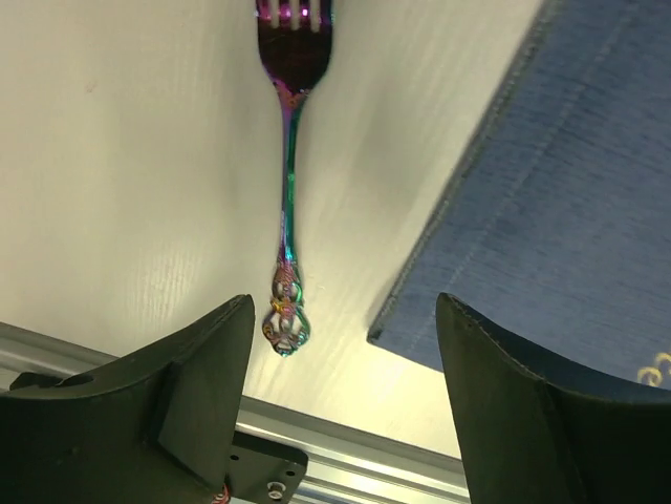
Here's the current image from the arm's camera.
[request] Which way to the fork near 297,39 from the tool tip, left or right?
[reply] left
[request] What's the camera's distance to the fork near 297,39 in cm?
[reply] 13.8
